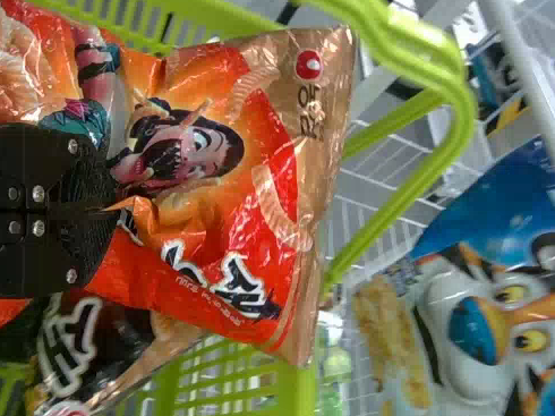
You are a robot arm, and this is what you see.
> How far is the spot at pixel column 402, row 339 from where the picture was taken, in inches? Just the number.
16.4
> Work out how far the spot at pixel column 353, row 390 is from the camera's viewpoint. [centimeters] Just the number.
68.7
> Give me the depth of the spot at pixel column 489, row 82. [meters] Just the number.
2.306
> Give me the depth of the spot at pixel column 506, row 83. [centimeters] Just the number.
224.1
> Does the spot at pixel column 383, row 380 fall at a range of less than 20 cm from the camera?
Nope
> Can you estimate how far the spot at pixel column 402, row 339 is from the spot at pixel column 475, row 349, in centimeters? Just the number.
6.8
